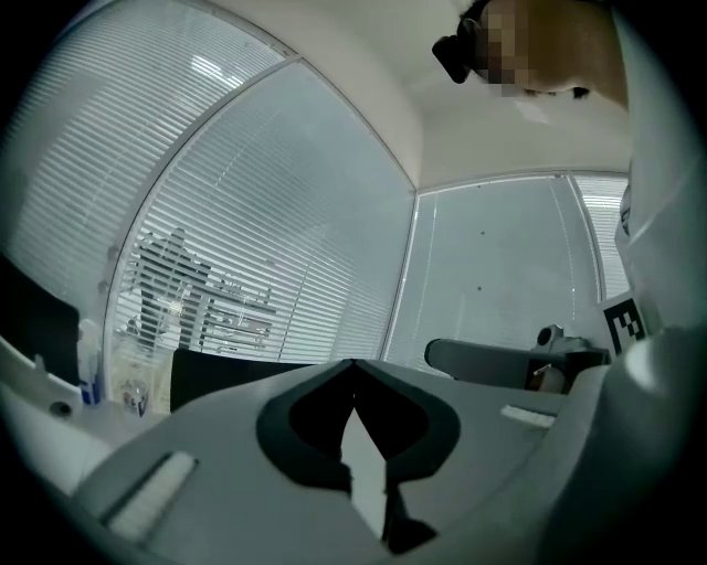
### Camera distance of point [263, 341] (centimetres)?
46.4

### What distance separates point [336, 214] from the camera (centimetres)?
63.8

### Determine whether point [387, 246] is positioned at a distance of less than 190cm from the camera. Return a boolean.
True

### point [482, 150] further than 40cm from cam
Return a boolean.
True

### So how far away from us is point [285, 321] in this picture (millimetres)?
517

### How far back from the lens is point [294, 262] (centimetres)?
53.0

